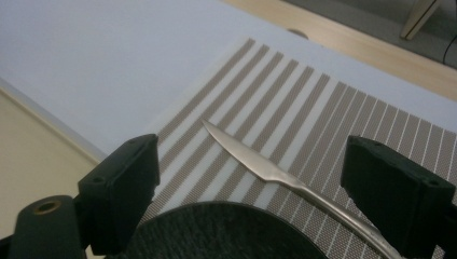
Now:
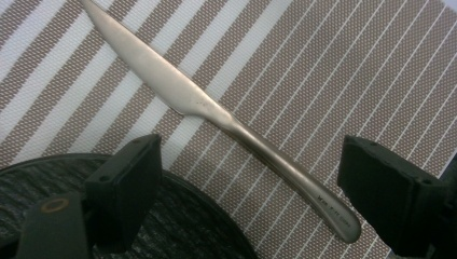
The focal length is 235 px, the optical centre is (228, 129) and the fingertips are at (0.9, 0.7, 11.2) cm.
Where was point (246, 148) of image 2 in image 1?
[310, 202]
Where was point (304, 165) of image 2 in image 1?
[353, 213]
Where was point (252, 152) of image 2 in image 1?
[315, 204]
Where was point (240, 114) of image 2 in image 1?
[302, 180]
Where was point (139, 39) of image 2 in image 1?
[235, 139]
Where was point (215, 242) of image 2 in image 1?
out of view
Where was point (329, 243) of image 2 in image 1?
out of view
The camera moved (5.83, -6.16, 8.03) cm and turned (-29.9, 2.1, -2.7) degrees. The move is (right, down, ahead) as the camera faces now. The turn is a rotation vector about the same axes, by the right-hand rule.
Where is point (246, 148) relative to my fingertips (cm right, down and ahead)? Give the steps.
In image 1: (310, 202)
Lens distortion: small
Corrected for the turn = (310, 202) rotated by (29.9, -2.1, 2.7) degrees = (298, 80)
Shift in y = 80 - 148 = -68 px
Pixels from centre = 80 - 129 = -49 px
Depth = (focal length × move down - pixels from centre × move ahead) / shift = (235 × (-6.16) - (-49) × 8.03) / (-68) = (-1447.6 - (-393.47)) / (-68) = -1054.13 / (-68) = 15.5 cm
Right of the camera = (x - centre x) × depth / focal length = (246 - 228) × 15.5 / 235 = 1.2 cm
Down from the camera = (y - centre y) × depth / focal length = (148 - 129) × 15.5 / 235 = 1.3 cm
From the fingertips = (right, down, depth) - fingertips = (1.2, 1.3, 15.5) - (0.9, 0.7, 11.2) = (0.3, 0.6, 4.3) cm
Is that point where the fingertips would close? no
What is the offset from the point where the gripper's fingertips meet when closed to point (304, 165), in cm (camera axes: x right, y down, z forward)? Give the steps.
In image 1: (353, 213)
Lens distortion: small
Corrected for the turn = (353, 213) rotated by (29.9, -2.1, 2.7) degrees = (335, 92)
Shift in y = 92 - 165 = -73 px
Pixels from centre = 92 - 129 = -37 px
Depth = (focal length × move down - pixels from centre × move ahead) / shift = (235 × (-6.16) - (-37) × 8.03) / (-73) = (-1447.6 - (-297.11)) / (-73) = -1150.49 / (-73) = 15.8 cm
Right of the camera = (x - centre x) × depth / focal length = (304 - 228) × 15.8 / 235 = 5.1 cm
Down from the camera = (y - centre y) × depth / focal length = (165 - 129) × 15.8 / 235 = 2.4 cm
From the fingertips = (right, down, depth) - fingertips = (5.1, 2.4, 15.8) - (0.9, 0.7, 11.2) = (4.2, 1.7, 4.6) cm
Is that point where the fingertips would close? no
